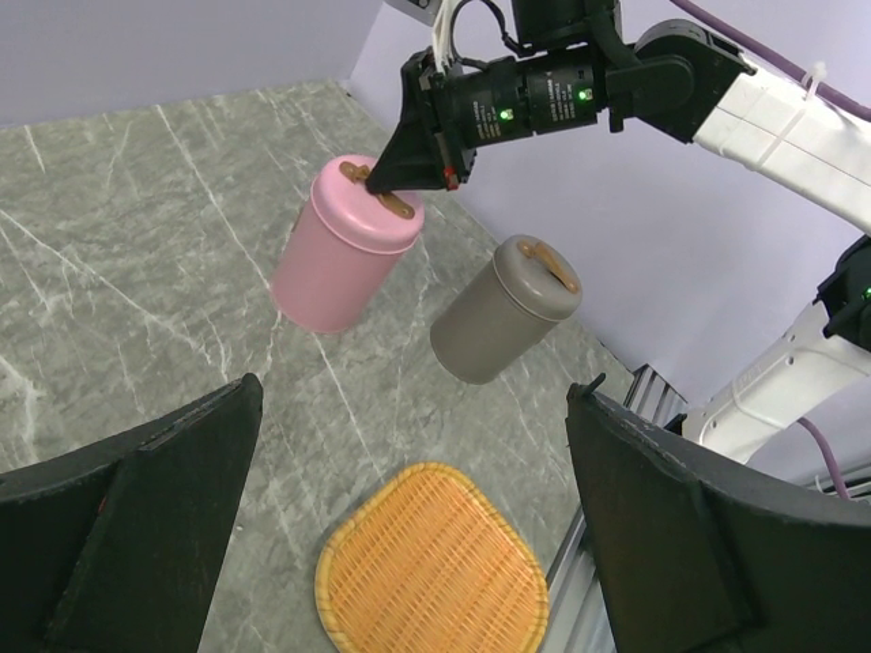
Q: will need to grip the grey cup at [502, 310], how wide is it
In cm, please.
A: Around 10.0 centimeters.
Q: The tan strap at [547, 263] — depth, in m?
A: Around 0.563 meters.
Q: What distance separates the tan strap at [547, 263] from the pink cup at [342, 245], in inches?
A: Around 8.6 inches.
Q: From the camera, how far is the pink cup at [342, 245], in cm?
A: Around 48.1 centimeters.
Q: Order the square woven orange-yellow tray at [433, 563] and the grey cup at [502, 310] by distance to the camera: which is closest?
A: The square woven orange-yellow tray.
